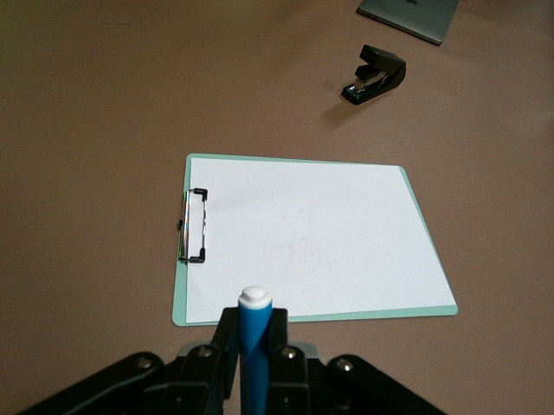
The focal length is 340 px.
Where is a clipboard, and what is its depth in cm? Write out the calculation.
Position in the image: (331, 235)
Edge pixels: (179, 239), (431, 239)
Span in the image = 431 - 179 = 252 px
Actual span ~ 30.9 cm
Depth = focal length * actual span / span in the image = 340 * 30.9 / 252 = 41.7 cm
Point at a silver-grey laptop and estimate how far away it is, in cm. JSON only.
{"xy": [426, 19], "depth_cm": 80.5}
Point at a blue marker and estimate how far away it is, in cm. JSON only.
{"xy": [254, 300], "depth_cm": 14.8}
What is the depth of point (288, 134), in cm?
49.5
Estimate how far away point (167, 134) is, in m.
0.451
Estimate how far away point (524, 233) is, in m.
0.468
